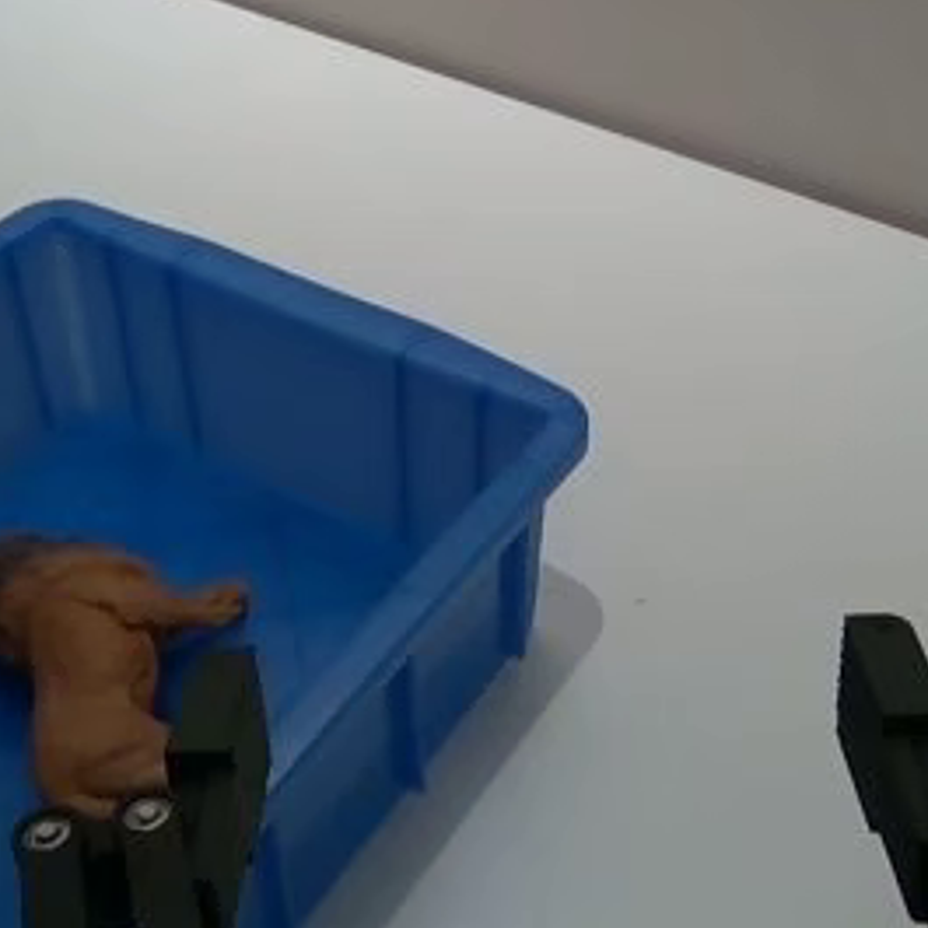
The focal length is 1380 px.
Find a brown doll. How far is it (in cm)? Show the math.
Pixel: (78, 614)
Endpoints: (38, 780), (104, 548)
Span in the image = sqrt((104 - 38)**2 + (780 - 548)**2) = 241 px
Physical span ~ 5.7 cm
Depth = focal length * physical span / span in the image = 1380 * 5.7 / 241 = 32.6 cm
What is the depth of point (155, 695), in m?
0.34
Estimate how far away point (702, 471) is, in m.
0.41
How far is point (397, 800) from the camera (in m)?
0.32
